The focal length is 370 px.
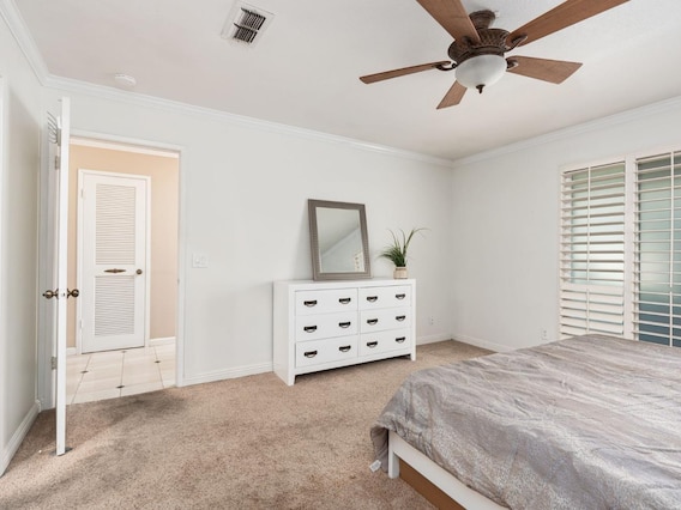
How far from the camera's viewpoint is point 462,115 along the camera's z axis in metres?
3.40

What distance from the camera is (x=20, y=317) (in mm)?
2348

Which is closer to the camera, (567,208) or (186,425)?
(186,425)

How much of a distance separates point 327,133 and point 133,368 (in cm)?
317

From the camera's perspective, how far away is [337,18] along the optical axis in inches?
80.4

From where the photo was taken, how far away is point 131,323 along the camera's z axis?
15.5 ft

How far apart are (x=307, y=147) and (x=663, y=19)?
289 cm

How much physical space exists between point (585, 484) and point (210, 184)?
131 inches

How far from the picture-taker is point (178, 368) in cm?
329

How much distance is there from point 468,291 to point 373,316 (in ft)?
5.52

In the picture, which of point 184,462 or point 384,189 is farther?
point 384,189

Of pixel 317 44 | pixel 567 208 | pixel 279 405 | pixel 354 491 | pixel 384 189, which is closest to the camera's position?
pixel 354 491

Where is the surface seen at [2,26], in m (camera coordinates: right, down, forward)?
(-1.76, -1.20, 2.02)

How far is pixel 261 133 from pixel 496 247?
297 cm

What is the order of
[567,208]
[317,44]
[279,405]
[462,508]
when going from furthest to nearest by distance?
1. [567,208]
2. [279,405]
3. [317,44]
4. [462,508]

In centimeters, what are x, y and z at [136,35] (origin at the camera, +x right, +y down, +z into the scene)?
(-121, -131, 226)

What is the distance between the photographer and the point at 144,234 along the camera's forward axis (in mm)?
4811

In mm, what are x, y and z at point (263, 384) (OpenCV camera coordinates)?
(-678, 1152, 3315)

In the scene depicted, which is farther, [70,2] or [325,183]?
[325,183]

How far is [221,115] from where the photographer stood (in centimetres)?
346

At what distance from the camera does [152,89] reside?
298cm

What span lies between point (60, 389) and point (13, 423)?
39 cm

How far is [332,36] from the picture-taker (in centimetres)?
221
